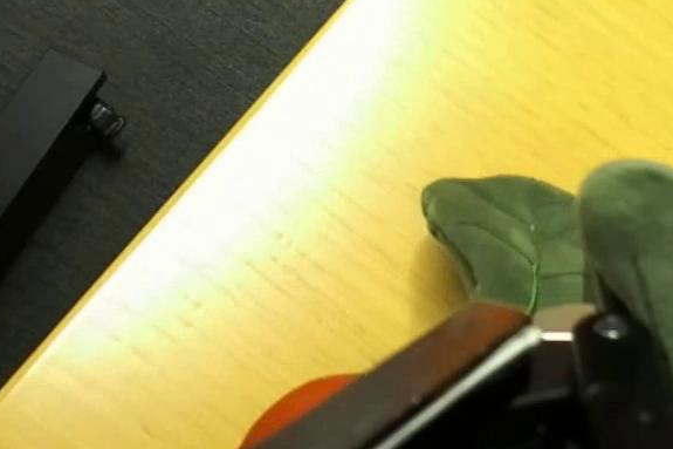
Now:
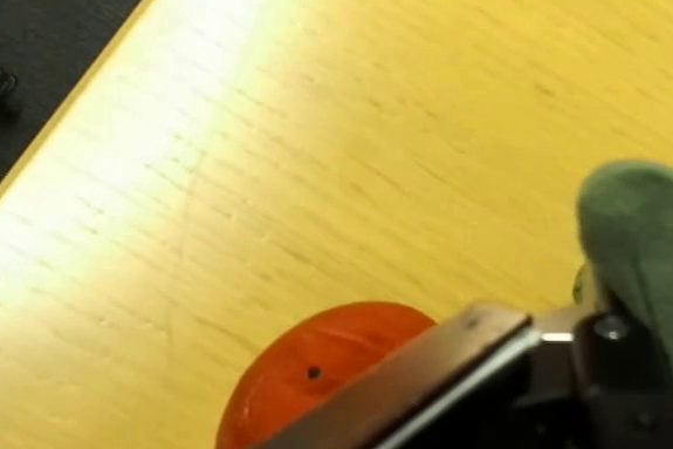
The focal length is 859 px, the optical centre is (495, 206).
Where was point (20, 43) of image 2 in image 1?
[132, 86]
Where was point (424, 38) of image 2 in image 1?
[531, 154]
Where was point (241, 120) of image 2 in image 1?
[344, 225]
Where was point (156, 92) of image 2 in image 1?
[265, 190]
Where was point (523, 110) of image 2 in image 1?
hidden
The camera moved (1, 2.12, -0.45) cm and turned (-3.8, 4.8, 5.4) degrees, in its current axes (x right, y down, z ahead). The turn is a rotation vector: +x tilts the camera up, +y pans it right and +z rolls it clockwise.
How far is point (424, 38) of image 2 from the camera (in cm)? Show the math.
In image 1: (531, 154)
Lens distortion: small
Without the rotation = (531, 154) rotated by (3.8, -4.8, -5.4) degrees = (451, 97)
Disparity in y = 97 - 38 = 59 px
Pixels from centre = 97 - 206 = -109 px
Depth = (focal length × move down - pixels from centre × move ahead) / disparity = (859 × 2.12 - (-109) × (-0.45)) / 59 = (1821.08 - 49.05) / 59 = 1772.03 / 59 = 30.0 cm
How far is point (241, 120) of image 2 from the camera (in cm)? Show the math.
In image 1: (344, 225)
Lens distortion: small
Without the rotation = (344, 225) rotated by (3.8, -4.8, -5.4) degrees = (268, 186)
Disparity in y = 186 - 120 = 66 px
Pixels from centre = 186 - 206 = -20 px
Depth = (focal length × move down - pixels from centre × move ahead) / disparity = (859 × 2.12 - (-20) × (-0.45)) / 66 = (1821.08 - 9) / 66 = 1812.08 / 66 = 27.5 cm
